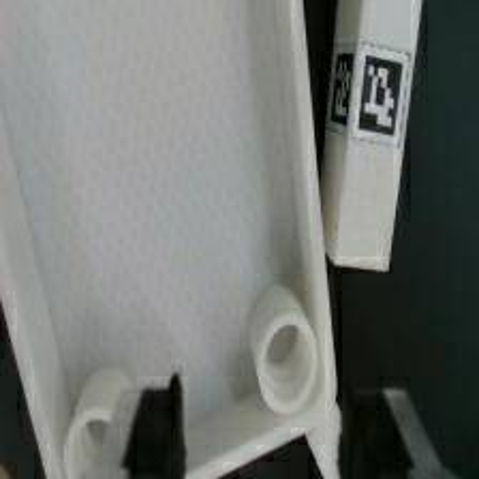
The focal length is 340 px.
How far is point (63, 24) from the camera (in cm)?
16.9
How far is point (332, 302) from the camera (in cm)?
21.3
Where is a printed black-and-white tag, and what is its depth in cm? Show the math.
Pixel: (381, 88)
Opposite edges: (353, 91), (404, 96)
Span in the image = √((404 − 353)² + (96 − 91)²) = 51 px
Physical span ≈ 2.7 cm
Depth = focal length × physical span ÷ span in the image = 340 × 2.7 ÷ 51 = 18.0 cm
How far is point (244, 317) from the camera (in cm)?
20.4
